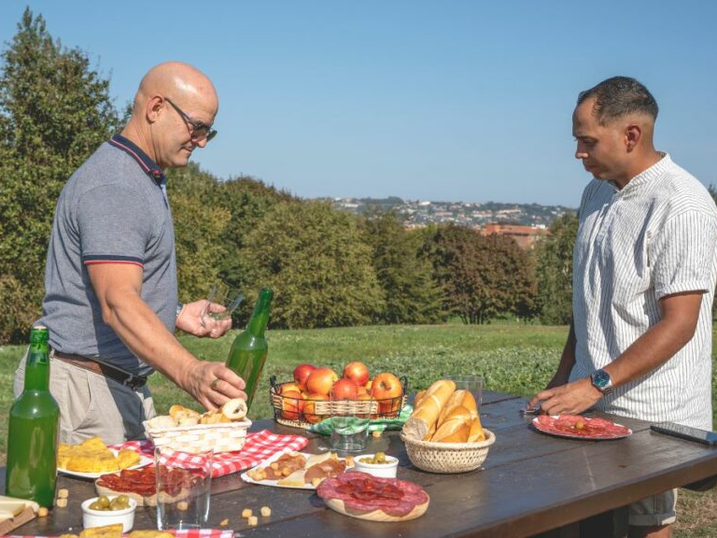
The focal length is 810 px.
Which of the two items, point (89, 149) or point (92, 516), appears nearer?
point (92, 516)

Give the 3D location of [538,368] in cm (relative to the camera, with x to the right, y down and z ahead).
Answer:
(312, 173, 1421)

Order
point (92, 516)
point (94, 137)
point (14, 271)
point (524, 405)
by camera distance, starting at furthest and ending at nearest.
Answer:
1. point (14, 271)
2. point (94, 137)
3. point (524, 405)
4. point (92, 516)

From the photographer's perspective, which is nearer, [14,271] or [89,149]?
[89,149]

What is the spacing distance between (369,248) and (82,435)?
4468cm

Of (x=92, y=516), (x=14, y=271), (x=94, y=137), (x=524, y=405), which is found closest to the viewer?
(x=92, y=516)

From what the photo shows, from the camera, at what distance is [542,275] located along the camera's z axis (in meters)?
52.1

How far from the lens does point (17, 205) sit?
71.3 feet

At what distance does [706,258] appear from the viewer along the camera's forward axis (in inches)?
142

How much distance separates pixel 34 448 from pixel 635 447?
7.88 feet

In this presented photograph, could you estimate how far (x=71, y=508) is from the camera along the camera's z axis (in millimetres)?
2425

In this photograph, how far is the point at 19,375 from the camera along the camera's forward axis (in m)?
3.47

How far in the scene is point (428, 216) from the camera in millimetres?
73856

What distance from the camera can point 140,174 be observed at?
3.40 m

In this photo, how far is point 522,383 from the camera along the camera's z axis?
42.0 feet

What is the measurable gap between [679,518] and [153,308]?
5009 mm

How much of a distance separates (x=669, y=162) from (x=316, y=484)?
2.35 meters

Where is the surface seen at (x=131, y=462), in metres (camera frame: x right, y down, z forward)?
(-0.80, 0.69, 2.82)

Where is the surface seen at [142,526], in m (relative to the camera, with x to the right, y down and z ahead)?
(-0.62, 0.74, 2.30)

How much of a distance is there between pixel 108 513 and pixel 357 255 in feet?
149

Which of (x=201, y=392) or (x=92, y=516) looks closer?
(x=92, y=516)

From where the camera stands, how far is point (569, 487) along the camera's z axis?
2.87 metres

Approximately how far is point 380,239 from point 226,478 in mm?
48218
